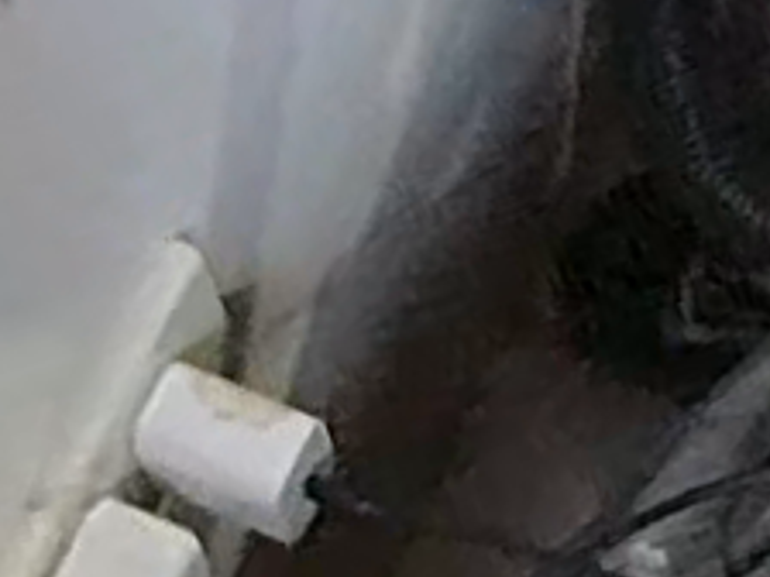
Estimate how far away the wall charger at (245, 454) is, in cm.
52.5
